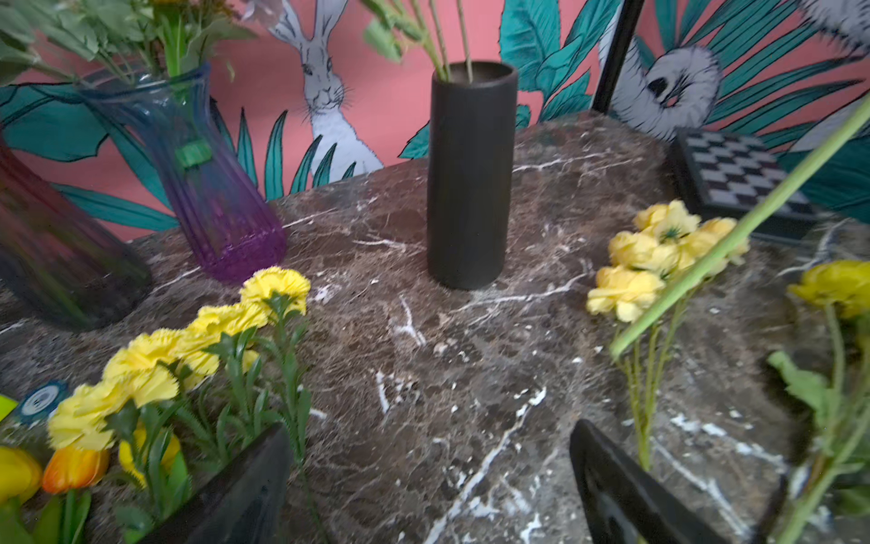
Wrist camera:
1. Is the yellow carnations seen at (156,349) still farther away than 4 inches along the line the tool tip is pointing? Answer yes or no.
Yes
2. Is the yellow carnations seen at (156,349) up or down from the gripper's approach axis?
Down
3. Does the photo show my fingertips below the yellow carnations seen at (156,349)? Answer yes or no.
Yes
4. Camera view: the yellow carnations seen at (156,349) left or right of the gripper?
Left
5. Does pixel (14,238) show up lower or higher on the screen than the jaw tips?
Higher
